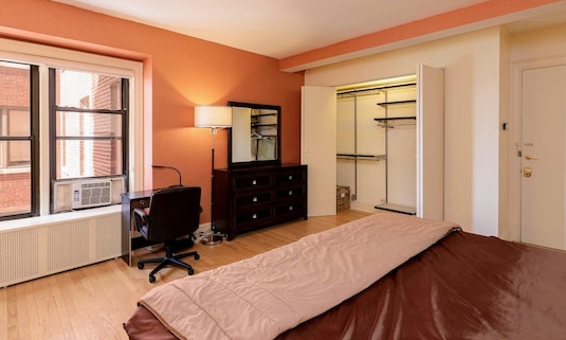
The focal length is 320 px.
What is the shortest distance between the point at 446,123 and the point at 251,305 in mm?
3691

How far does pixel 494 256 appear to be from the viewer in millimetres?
1735

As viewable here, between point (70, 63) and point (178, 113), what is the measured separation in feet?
3.90

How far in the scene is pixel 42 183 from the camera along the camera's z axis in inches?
124

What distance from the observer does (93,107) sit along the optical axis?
3523 millimetres

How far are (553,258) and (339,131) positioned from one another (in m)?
4.60

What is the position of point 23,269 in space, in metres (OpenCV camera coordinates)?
(-2.24, 0.86, 2.71)

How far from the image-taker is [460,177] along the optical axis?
3880 millimetres

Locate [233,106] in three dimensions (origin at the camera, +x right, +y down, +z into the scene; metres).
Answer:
(-0.69, -0.88, 4.41)

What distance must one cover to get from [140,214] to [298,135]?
3.13 metres

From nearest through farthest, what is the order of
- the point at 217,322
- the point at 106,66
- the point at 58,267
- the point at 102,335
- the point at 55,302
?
the point at 217,322
the point at 102,335
the point at 55,302
the point at 58,267
the point at 106,66

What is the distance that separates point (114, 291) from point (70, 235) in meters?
0.81

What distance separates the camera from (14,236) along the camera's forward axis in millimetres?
2655

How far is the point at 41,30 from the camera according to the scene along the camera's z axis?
2830 mm

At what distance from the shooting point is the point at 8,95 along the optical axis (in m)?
2.99

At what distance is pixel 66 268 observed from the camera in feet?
9.69

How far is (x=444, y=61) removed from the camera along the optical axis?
156 inches

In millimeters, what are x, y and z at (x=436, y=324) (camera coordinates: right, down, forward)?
(524, 529, 1121)

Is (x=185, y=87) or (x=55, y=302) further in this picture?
(x=185, y=87)

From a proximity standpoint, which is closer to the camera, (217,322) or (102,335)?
(217,322)

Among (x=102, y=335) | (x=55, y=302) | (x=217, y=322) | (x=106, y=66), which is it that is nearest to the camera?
(x=217, y=322)

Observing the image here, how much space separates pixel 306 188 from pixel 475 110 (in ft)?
7.83
